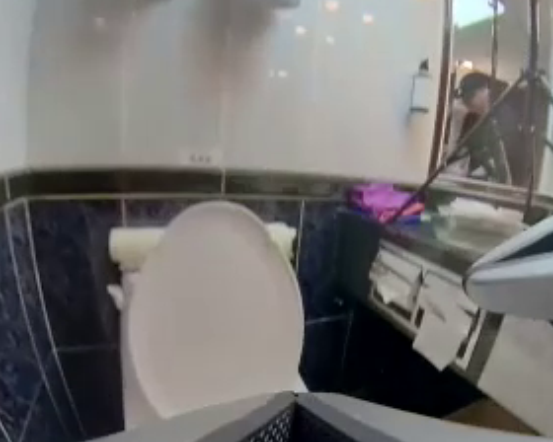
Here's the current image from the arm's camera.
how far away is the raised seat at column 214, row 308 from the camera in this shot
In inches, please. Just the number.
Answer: 22.2
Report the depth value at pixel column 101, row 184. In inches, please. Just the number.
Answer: 25.1
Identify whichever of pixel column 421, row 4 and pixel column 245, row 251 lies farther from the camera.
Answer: pixel column 421, row 4
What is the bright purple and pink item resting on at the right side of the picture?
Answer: A counter
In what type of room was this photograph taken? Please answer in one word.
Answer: Bathroom
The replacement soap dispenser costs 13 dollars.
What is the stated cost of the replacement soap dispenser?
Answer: 13 dollars
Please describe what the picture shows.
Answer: The picture shows a toilet with its white lid raised against dark blue tiles, beside a counter with tissues hanging from its front and a mirror above it.
